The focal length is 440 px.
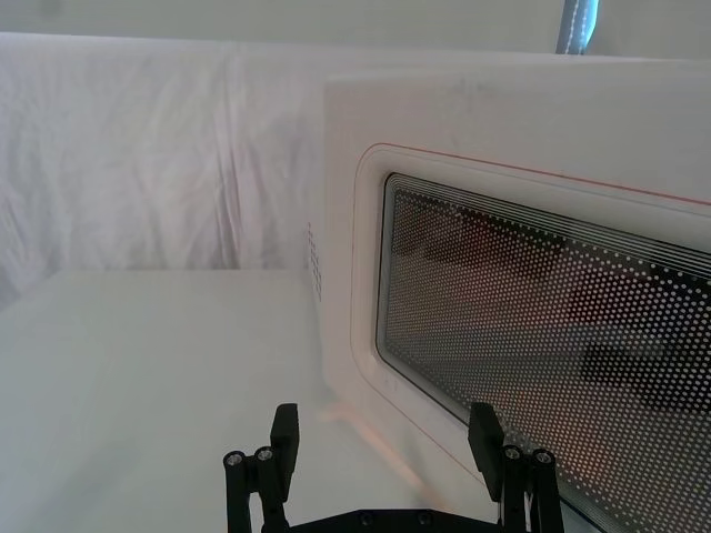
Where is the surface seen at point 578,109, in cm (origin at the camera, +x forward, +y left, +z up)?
(15.1, -7.6, 5.5)

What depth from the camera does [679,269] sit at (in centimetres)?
14.2

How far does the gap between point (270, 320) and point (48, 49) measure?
470mm

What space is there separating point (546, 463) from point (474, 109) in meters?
0.138

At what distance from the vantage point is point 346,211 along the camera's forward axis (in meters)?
0.291

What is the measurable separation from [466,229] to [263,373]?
0.262m

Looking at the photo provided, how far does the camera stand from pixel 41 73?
0.578m

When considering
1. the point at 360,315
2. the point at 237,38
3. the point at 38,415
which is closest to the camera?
the point at 360,315

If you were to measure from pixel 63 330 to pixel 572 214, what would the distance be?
498 millimetres

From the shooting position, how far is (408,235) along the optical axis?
0.248 metres

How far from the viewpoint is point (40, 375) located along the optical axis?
1.275 ft

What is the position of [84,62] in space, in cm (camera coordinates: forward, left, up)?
(58.0, 36.4, 27.3)

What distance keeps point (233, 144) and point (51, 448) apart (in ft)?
1.457

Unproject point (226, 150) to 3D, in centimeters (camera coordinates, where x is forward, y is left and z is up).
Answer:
(63.2, 19.1, 16.9)

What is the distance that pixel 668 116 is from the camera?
0.130 m

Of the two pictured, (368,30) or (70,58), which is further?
(368,30)

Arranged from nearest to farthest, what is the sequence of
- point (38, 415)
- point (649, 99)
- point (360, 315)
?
point (649, 99) → point (360, 315) → point (38, 415)

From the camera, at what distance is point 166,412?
0.350 m

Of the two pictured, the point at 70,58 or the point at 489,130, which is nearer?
the point at 489,130

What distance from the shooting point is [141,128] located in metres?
0.612

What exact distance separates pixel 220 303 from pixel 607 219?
18.01 inches

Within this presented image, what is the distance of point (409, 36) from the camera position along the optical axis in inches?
33.31

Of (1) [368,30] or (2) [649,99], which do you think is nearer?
(2) [649,99]
